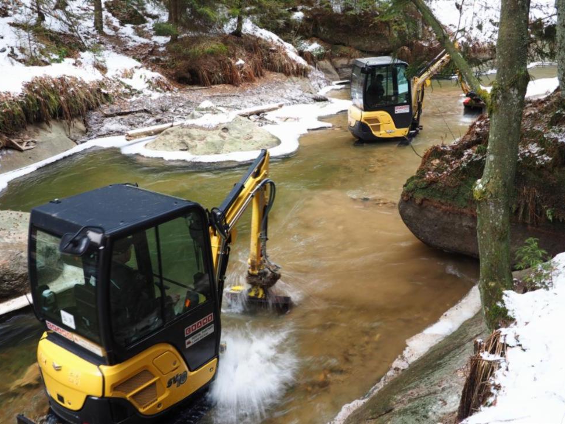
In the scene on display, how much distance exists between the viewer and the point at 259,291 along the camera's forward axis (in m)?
5.97

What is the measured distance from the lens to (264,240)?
560cm

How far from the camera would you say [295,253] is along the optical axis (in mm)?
7682

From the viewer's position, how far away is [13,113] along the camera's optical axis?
38.9ft

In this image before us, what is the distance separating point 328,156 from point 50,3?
11244 mm

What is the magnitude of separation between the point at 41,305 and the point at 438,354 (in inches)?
127

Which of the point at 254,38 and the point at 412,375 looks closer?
the point at 412,375

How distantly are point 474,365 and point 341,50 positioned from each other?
69.2ft

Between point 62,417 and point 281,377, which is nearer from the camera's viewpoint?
point 62,417

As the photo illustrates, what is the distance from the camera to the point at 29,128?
1235 cm

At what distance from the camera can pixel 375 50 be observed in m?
22.9

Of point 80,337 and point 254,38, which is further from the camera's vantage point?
point 254,38

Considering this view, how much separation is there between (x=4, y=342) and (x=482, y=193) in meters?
5.30

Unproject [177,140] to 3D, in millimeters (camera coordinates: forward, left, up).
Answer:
(12469, 2512, 1724)

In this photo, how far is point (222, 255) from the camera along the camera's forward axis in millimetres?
4704

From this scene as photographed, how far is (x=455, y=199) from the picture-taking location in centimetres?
647

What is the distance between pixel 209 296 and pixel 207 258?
33 centimetres

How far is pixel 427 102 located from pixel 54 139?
1160cm

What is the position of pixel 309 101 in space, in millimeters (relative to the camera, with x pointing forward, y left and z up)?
(17773, -939, 3799)

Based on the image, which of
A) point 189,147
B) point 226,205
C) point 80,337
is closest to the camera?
point 80,337

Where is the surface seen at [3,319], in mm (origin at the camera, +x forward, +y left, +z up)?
(6210, 3326, -1279)

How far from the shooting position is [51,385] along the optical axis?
371 cm

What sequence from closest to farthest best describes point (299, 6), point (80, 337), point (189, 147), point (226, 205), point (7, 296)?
1. point (80, 337)
2. point (226, 205)
3. point (7, 296)
4. point (189, 147)
5. point (299, 6)
